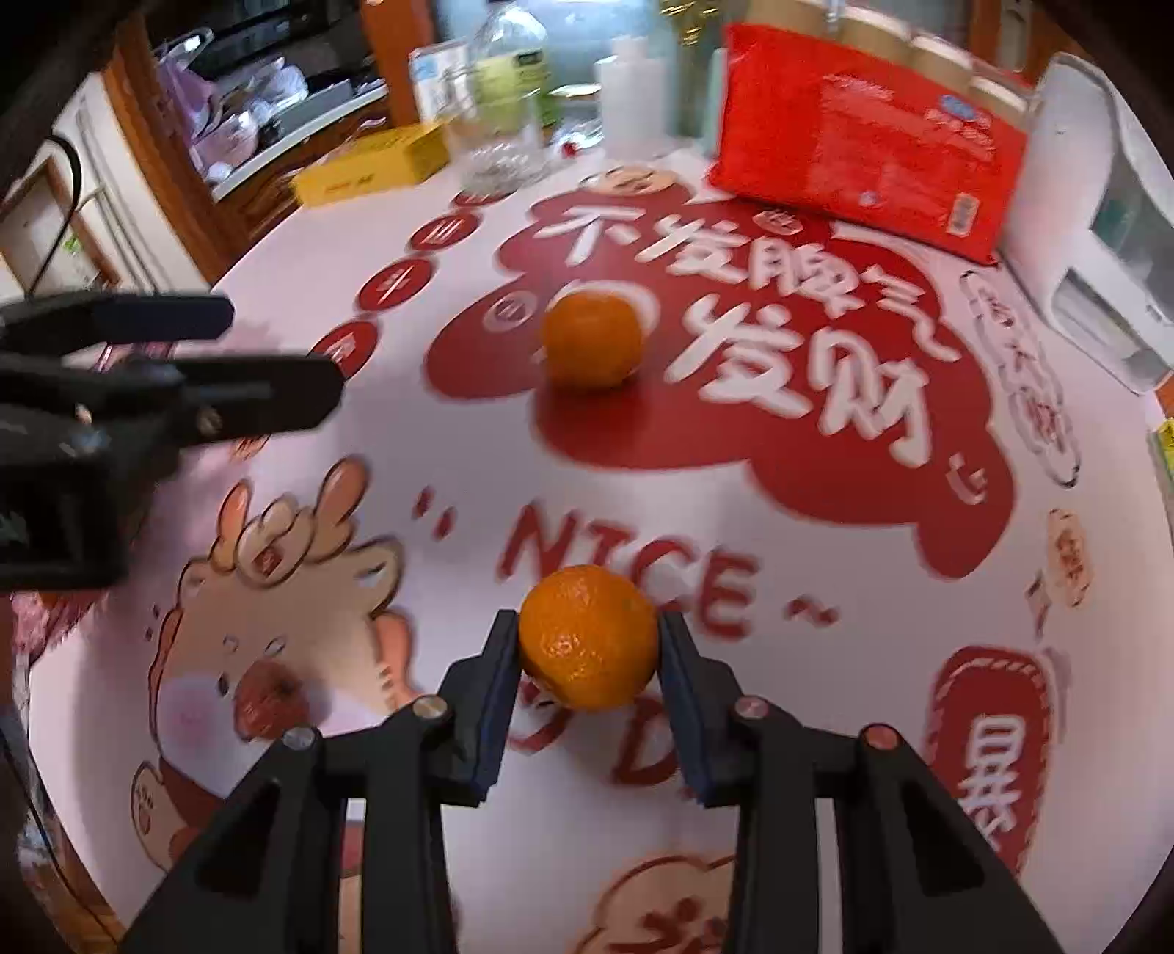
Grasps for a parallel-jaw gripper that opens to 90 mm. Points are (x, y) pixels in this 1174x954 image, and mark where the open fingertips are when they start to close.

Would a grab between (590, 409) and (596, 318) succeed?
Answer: Yes

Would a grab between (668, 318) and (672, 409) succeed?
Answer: No

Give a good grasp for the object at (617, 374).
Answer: [[509, 356], [680, 357]]

